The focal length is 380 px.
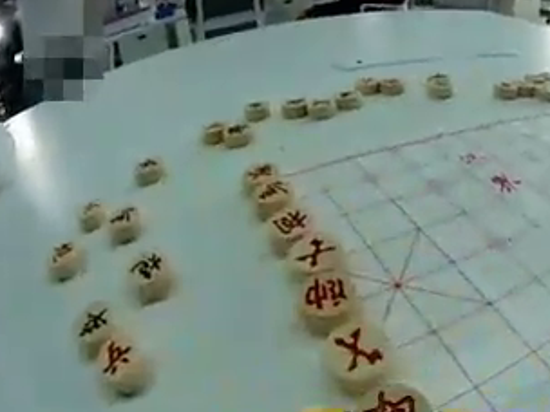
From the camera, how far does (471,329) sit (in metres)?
0.135

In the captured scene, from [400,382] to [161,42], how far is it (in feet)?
10.217

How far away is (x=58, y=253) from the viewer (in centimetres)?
22.8

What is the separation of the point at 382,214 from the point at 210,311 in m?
0.108

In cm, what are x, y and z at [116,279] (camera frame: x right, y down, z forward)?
(-9.7, 4.0, 21.1)

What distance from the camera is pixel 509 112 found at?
30.1 cm

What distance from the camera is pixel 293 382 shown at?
13.6cm

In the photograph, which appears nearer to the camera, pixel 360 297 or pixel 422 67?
pixel 360 297

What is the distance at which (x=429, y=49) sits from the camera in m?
0.529

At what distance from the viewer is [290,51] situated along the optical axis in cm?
61.1

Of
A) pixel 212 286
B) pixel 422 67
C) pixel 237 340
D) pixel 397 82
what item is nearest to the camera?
pixel 237 340

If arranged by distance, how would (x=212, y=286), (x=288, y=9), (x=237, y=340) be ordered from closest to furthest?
(x=237, y=340) → (x=212, y=286) → (x=288, y=9)

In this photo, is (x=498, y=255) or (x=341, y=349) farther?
(x=498, y=255)

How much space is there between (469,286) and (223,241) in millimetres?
135

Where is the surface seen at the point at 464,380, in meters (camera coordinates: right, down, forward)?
(0.068, 0.065, 0.118)

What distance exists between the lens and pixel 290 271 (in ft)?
0.610

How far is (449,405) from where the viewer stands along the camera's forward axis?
112mm

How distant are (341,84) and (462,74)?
0.151 meters

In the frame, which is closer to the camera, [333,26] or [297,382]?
[297,382]

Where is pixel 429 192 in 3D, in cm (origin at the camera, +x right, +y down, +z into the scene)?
(9.3, -0.9, 21.9)

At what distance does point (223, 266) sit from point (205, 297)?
0.022 metres

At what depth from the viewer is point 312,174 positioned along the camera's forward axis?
25.9 cm

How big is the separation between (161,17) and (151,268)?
386.2cm
